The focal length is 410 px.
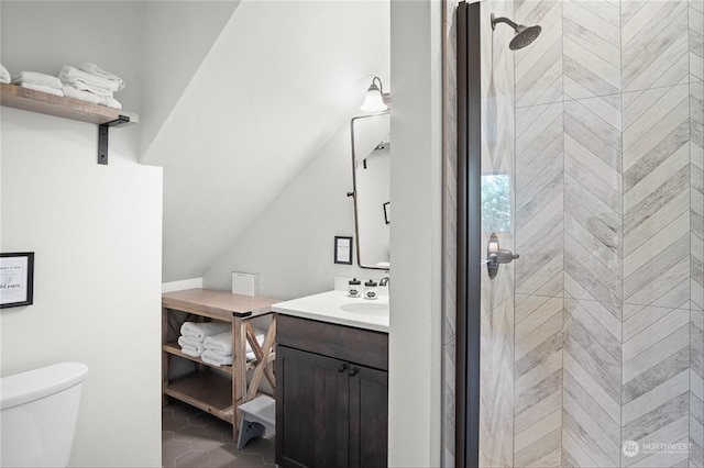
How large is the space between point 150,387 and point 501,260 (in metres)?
1.70

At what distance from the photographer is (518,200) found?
1464 millimetres

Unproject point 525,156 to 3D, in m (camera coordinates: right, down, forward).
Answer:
(0.62, -0.28, 1.48)

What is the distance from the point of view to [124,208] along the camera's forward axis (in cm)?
184

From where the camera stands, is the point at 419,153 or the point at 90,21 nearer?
the point at 419,153

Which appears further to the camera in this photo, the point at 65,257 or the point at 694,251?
the point at 65,257

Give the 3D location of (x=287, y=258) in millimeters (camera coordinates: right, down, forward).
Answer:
(-428, 165, 2746)

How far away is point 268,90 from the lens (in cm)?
200

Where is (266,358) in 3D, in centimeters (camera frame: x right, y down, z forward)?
(-53, 77, 256)

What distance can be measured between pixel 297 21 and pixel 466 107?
1026 millimetres

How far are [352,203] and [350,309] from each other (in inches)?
26.7

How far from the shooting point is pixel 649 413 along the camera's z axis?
139 cm

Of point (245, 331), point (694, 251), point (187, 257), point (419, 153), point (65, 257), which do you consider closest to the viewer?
point (419, 153)

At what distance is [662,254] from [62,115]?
2220 mm

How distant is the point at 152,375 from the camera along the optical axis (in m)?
1.97

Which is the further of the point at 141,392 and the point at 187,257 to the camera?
the point at 187,257

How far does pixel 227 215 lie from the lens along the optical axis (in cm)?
271

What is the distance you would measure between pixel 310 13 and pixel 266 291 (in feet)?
5.85

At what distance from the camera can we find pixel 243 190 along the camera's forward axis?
255 centimetres

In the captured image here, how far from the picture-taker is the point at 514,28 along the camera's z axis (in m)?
1.33

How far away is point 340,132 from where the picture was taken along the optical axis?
2465mm

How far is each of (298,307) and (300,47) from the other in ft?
3.94

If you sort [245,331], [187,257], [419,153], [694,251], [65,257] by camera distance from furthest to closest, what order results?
1. [187,257]
2. [245,331]
3. [65,257]
4. [694,251]
5. [419,153]
